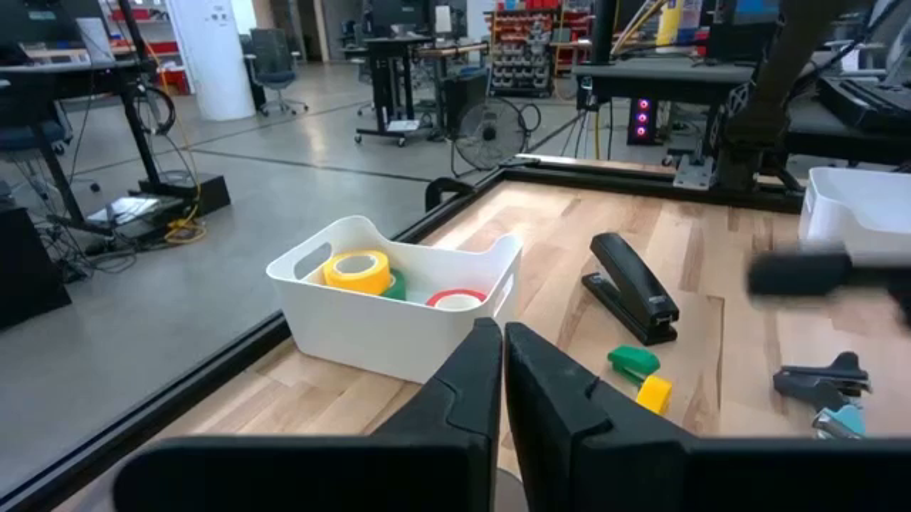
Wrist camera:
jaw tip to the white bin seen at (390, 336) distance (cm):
25.2
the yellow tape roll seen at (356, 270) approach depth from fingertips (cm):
31.9
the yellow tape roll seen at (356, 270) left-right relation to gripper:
left
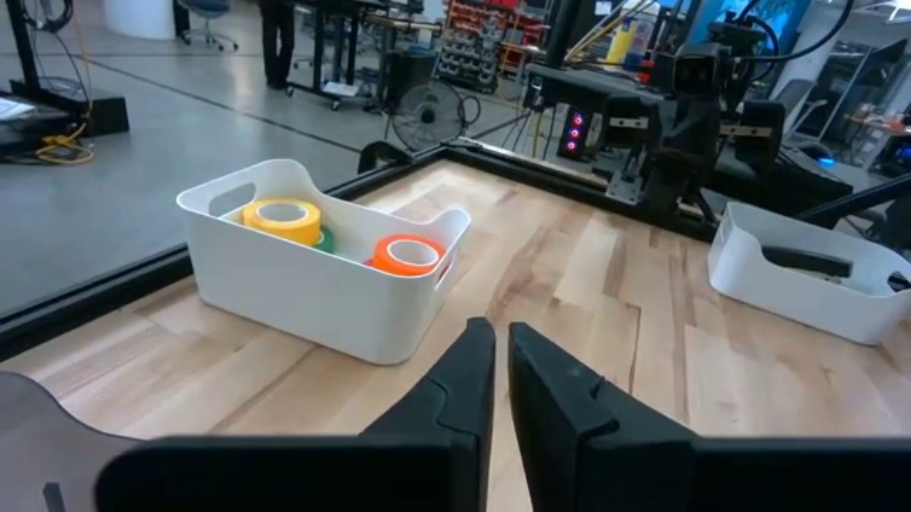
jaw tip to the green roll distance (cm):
34.5
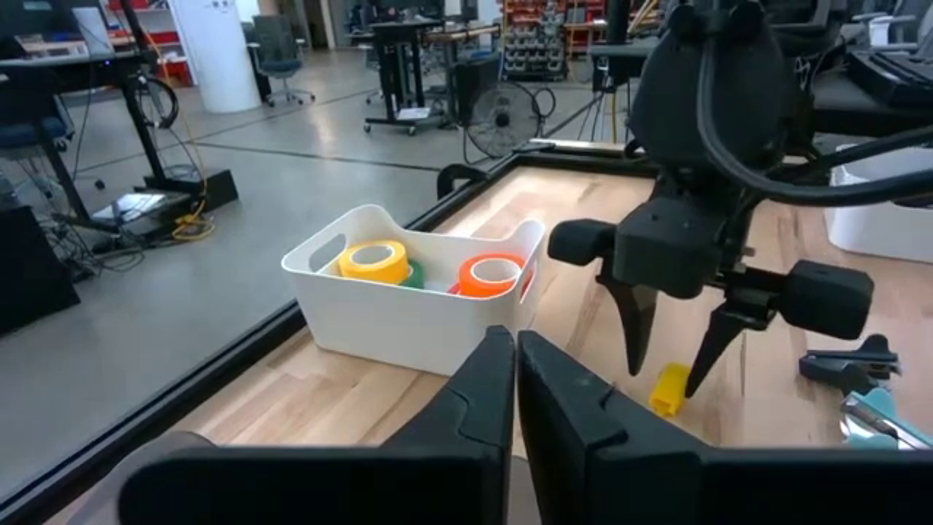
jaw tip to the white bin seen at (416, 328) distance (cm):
24.4
